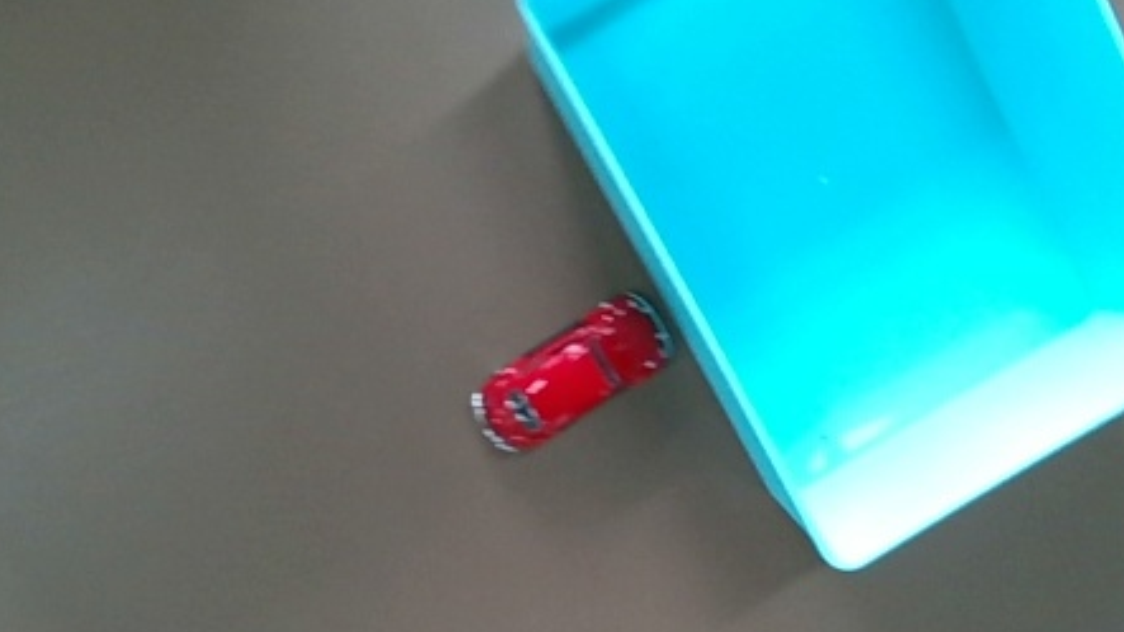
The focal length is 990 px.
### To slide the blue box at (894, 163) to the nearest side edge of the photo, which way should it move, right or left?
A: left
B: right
B

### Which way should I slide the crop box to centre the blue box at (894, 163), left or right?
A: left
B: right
B

